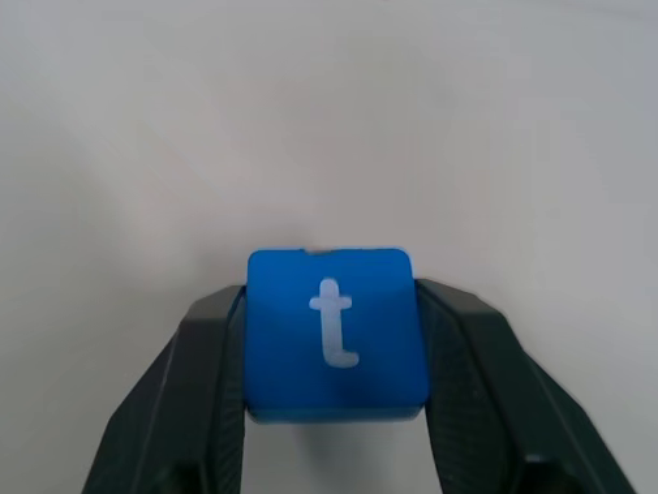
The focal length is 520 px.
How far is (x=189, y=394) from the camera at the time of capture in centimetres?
6.3

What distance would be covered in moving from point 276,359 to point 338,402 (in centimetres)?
1.3

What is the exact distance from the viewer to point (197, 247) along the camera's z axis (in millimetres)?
125

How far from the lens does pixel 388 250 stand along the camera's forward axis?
0.101 metres

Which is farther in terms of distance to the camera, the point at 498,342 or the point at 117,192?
the point at 117,192

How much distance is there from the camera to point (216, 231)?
12.8 cm

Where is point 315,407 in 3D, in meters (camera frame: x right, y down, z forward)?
(-0.002, 0.026, 0.083)

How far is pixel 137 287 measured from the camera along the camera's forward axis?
0.382 feet

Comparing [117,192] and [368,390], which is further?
[117,192]

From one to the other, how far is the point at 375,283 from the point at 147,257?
0.058m

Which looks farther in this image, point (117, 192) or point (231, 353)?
point (117, 192)

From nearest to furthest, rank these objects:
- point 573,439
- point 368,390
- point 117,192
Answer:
point 573,439
point 368,390
point 117,192

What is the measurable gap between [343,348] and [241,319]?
0.059ft

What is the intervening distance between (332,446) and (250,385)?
0.073ft

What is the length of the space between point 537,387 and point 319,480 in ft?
0.146

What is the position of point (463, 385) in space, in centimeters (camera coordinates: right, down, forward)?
(1.8, 1.9, 7.1)

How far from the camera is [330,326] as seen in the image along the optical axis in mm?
91

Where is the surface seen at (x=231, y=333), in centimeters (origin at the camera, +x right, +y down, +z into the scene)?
(-1.4, 1.3, 7.4)

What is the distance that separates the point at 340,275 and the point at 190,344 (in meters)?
0.035

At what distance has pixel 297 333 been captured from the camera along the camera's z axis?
90mm

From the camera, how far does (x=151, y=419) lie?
0.061 m

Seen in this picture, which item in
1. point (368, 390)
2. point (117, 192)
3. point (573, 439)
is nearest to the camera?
point (573, 439)

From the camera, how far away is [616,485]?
0.060 meters
